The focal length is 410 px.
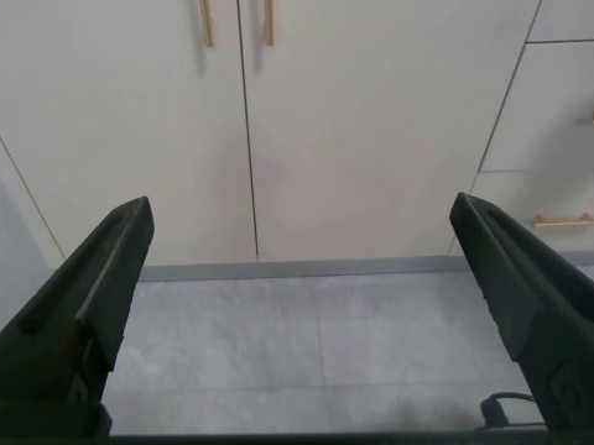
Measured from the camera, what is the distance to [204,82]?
0.579 metres

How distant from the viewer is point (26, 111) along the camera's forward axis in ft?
1.903

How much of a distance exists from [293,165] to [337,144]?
0.081 metres

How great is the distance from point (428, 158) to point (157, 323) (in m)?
0.659

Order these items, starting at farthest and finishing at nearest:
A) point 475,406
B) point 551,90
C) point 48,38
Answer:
point 475,406 → point 551,90 → point 48,38

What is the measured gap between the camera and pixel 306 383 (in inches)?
32.09

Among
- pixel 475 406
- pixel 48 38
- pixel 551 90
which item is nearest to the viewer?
pixel 48 38

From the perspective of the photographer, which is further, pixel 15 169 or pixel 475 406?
pixel 475 406

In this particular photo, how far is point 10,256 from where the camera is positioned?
26.59 inches

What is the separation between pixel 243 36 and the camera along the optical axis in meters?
0.539

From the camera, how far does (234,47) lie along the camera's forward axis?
549 millimetres

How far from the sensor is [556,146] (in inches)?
28.12

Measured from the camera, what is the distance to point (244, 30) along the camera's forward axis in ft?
1.754

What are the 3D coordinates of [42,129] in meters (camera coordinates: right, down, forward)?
(-0.393, -0.145, 0.602)

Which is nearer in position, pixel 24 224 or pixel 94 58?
pixel 94 58

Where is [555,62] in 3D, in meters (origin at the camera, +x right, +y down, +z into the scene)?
(0.376, -0.234, 0.611)

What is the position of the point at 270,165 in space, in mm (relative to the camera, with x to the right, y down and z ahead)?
(-47, -98, 687)

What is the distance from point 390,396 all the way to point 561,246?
0.498 m

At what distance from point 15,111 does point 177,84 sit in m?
0.250

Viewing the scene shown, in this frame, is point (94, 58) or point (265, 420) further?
point (265, 420)

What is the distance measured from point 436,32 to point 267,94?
0.807 ft

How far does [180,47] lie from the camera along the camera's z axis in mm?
542

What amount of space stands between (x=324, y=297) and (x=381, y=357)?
7.22 inches
